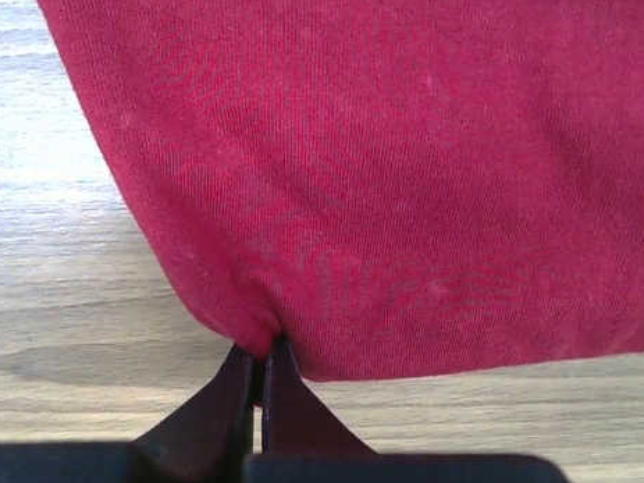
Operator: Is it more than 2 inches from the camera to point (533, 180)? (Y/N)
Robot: Y
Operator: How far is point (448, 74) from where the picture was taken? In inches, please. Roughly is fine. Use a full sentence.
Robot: The camera's distance to point (448, 74) comes out to 5 inches.
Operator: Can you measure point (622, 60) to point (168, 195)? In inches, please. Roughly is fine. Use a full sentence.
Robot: From point (622, 60) to point (168, 195) it is 4 inches.
